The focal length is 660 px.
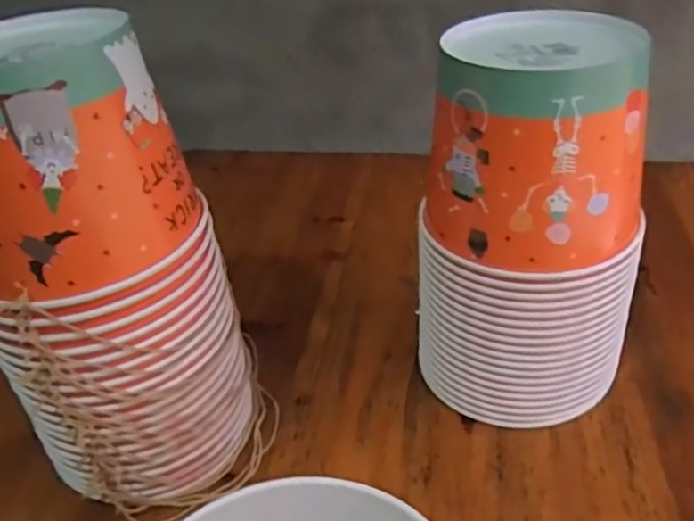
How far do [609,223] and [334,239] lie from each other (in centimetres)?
36.9

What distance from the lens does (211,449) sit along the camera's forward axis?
1.625 feet

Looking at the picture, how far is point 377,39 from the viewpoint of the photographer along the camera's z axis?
87.2cm

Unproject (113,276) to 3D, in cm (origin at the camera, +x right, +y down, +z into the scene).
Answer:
(-13.9, 0.9, 39.2)

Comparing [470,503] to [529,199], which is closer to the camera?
[529,199]

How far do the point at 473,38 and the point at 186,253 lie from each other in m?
0.243

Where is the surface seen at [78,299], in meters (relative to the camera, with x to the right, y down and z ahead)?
(-0.157, 0.023, 0.384)

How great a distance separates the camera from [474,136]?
0.419 m

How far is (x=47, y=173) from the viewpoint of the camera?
355mm

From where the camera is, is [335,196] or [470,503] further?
[335,196]

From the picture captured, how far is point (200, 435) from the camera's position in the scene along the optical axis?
0.481m

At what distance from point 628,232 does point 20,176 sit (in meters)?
0.388

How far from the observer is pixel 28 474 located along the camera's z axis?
0.516m

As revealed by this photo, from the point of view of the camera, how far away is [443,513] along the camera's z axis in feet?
1.525

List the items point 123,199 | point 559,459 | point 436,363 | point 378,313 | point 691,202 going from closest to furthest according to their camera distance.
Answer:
point 123,199 → point 559,459 → point 436,363 → point 378,313 → point 691,202

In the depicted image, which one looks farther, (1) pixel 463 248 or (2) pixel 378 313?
(2) pixel 378 313

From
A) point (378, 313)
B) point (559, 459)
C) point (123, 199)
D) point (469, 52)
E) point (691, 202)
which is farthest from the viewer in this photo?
point (691, 202)

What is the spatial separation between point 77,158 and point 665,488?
0.439 meters

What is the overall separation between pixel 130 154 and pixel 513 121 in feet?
0.753

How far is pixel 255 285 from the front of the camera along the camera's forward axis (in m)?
0.711

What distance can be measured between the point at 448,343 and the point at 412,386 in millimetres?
70

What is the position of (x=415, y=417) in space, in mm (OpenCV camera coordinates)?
(55, 127, 537)

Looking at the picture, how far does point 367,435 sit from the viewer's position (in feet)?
1.728
